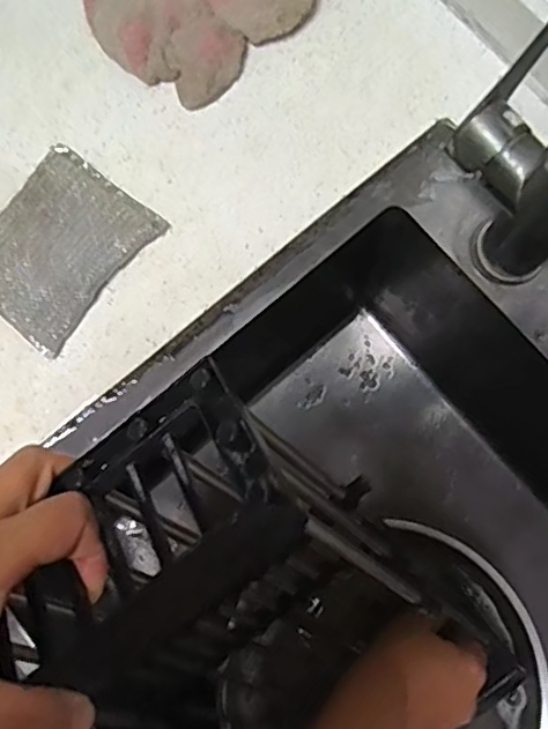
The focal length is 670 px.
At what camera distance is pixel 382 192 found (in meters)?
0.437

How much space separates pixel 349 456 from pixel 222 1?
15.29 inches

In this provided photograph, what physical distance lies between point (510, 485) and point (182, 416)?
0.416 meters

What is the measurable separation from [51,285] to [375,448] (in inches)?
13.22

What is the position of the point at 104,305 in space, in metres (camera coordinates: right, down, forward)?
(-0.107, -0.037, 0.421)

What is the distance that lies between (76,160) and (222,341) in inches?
5.95

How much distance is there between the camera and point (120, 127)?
1.448 feet

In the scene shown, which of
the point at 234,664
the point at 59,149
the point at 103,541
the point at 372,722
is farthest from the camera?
the point at 234,664

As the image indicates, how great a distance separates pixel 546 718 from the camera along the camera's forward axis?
1.649 ft

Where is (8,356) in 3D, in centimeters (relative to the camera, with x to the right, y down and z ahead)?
(-16.4, -0.5, 41.4)

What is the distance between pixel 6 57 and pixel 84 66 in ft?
0.172

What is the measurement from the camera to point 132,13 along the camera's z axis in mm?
433

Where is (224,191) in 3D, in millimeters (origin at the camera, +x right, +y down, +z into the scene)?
(-32, -113, 433)

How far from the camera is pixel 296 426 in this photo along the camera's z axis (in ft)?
2.039

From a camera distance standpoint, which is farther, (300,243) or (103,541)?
(300,243)

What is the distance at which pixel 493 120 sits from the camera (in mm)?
354

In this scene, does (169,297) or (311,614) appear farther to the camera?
(311,614)

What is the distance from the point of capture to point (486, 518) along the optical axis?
603 mm

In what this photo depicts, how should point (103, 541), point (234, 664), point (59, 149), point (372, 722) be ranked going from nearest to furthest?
point (103, 541) → point (372, 722) → point (59, 149) → point (234, 664)

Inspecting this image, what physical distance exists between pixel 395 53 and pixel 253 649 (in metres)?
0.455

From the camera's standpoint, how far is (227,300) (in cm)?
42.5

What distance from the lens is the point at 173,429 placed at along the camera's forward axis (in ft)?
0.929

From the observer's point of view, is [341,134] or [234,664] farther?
[234,664]
